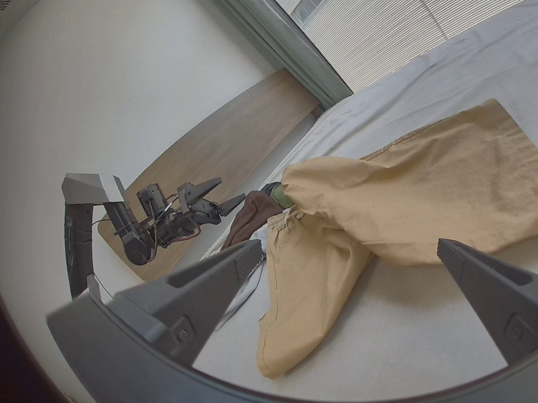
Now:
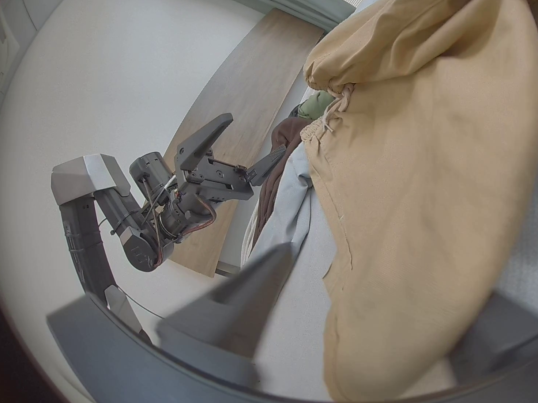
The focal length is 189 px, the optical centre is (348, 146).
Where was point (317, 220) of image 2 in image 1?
[263, 284]
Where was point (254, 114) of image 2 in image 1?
[236, 162]
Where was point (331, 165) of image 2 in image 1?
[281, 253]
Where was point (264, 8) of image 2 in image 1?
[276, 65]
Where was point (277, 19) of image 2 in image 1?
[284, 80]
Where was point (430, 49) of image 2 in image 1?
[331, 240]
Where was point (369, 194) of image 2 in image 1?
[293, 285]
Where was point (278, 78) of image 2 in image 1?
[267, 135]
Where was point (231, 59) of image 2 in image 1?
[233, 103]
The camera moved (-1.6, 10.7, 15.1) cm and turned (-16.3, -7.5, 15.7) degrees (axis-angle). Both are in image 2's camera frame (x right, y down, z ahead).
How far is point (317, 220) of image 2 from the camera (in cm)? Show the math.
In image 1: (263, 284)
Lens distortion: too large to triangulate
Estimated depth ≈ 23.2 cm
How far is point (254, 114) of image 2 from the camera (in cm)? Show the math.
In image 1: (236, 162)
Lens distortion: too large to triangulate
Estimated depth ≈ 84.3 cm
